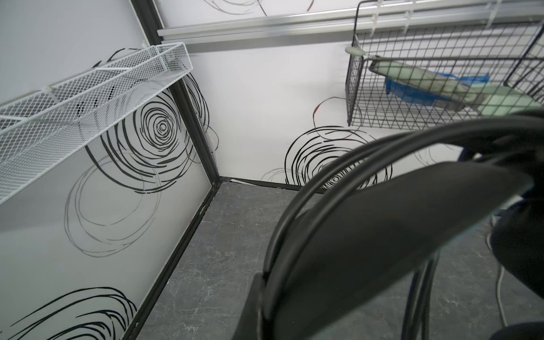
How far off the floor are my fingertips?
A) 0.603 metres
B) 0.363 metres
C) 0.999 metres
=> B
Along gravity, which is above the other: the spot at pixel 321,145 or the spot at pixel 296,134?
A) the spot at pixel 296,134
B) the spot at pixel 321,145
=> A
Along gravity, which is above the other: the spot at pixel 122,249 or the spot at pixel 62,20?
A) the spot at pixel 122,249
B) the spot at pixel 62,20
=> B
